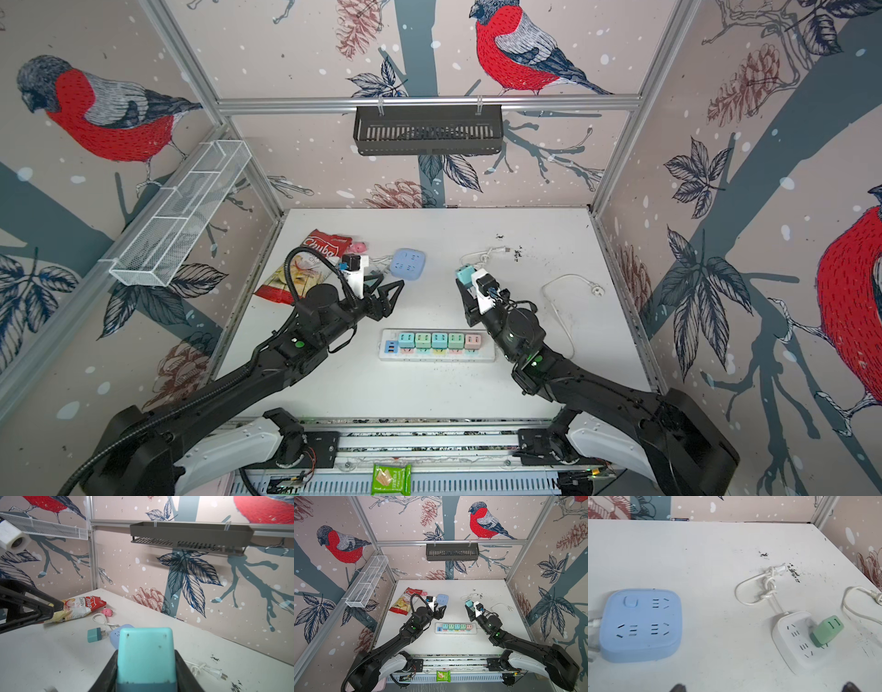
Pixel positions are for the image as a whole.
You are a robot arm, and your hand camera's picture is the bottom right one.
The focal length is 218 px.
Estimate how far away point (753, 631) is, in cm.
39.2
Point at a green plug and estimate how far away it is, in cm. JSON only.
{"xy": [826, 631], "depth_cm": 35.7}
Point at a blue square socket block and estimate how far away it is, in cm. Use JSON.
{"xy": [640, 624], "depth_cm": 29.2}
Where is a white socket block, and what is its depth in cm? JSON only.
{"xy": [796, 641], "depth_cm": 37.3}
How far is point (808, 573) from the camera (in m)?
0.592
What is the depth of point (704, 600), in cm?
39.8
